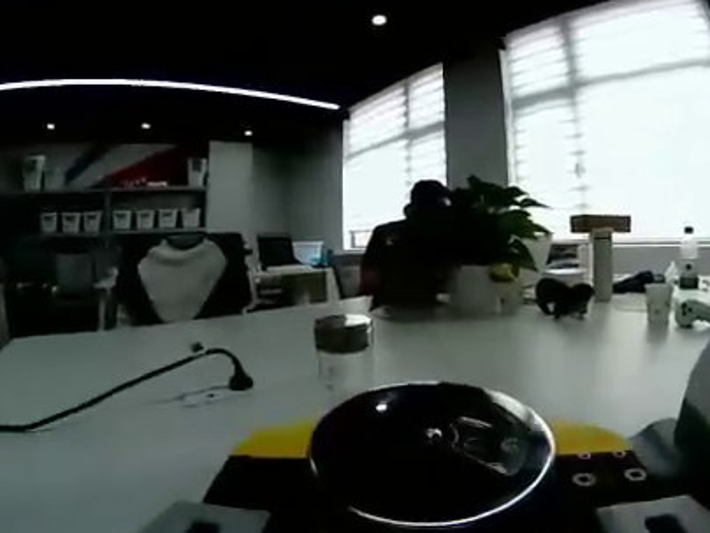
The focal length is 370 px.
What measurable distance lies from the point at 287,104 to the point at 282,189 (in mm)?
1277

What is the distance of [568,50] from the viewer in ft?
6.669

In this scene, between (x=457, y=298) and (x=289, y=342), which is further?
(x=457, y=298)

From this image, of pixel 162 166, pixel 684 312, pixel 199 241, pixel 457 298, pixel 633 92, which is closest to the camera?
pixel 684 312

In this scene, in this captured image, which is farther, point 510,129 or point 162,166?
point 162,166

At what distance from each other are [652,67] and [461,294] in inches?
85.33

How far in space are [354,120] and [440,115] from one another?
4.794ft

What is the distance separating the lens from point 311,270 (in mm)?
3251

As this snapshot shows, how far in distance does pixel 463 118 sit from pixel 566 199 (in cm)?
116.7

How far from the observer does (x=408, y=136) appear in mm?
3556

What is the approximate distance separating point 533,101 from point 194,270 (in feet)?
8.331

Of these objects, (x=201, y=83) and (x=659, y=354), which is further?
(x=201, y=83)

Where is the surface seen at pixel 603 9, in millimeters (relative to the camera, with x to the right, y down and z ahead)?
(1652, -1876, 1719)

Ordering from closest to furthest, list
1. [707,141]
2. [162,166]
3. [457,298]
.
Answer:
[457,298] → [707,141] → [162,166]

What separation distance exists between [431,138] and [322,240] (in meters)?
2.161

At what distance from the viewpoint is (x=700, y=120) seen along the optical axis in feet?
4.396

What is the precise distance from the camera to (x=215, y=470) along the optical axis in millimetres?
284

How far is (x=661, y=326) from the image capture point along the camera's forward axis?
571 millimetres

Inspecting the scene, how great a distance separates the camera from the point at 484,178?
2.734m

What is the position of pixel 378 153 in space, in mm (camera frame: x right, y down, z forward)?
(234, -1235, 3953)

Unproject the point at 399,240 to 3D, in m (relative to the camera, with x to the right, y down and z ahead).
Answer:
(0.124, -0.074, 1.027)

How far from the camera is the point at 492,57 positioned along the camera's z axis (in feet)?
8.367

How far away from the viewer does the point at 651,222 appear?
1.727 metres
